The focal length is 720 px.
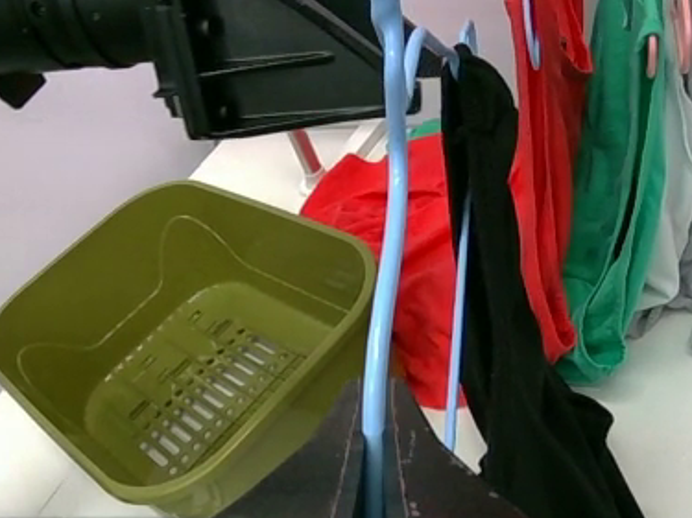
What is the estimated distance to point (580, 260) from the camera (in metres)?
0.586

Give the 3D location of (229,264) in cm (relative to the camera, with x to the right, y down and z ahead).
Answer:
(-13.4, 0.7, 84.4)

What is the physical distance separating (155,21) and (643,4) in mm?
299

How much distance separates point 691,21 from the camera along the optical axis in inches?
15.50

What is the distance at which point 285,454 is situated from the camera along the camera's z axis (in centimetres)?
54.8

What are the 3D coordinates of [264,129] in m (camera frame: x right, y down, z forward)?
(-0.031, -0.049, 0.284)

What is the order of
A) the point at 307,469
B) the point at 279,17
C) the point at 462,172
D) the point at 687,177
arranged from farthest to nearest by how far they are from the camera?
the point at 687,177
the point at 462,172
the point at 279,17
the point at 307,469

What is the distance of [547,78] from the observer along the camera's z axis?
49.5 centimetres

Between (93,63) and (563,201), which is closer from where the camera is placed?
(93,63)

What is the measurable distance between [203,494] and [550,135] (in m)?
0.357

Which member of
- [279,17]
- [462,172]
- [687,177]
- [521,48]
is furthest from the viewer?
[687,177]

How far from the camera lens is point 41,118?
1.022 meters

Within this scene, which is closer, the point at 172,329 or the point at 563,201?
the point at 563,201

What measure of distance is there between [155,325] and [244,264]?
136 mm

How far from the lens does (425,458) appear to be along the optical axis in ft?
0.317

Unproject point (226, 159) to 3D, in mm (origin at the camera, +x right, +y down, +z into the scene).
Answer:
(-189, -157, 1170)

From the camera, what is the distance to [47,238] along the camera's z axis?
40.82 inches

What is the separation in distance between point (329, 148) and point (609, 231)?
1.864 feet

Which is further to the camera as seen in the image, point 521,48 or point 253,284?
point 253,284

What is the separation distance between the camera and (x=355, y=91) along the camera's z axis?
27.3 centimetres

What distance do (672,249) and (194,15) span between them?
0.456 meters

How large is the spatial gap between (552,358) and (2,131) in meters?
0.775

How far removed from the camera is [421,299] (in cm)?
68.4
